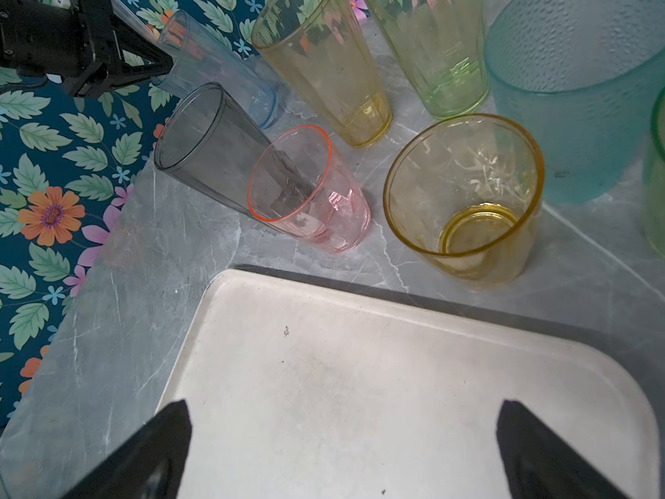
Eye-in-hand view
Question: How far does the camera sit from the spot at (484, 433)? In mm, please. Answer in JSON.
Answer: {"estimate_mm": 200}

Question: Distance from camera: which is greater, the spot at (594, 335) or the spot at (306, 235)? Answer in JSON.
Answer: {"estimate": "spot at (306, 235)"}

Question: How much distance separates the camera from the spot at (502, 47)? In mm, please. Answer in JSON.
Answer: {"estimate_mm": 169}

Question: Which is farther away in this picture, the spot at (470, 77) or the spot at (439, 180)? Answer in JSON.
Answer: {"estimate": "spot at (470, 77)"}

